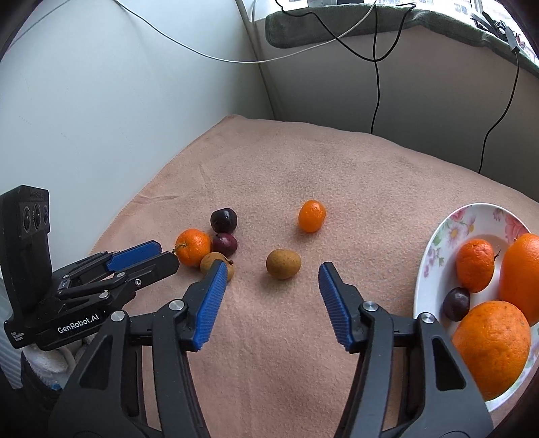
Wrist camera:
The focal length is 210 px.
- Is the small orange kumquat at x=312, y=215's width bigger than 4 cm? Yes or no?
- no
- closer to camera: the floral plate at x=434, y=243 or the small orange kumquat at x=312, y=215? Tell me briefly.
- Should be the floral plate.
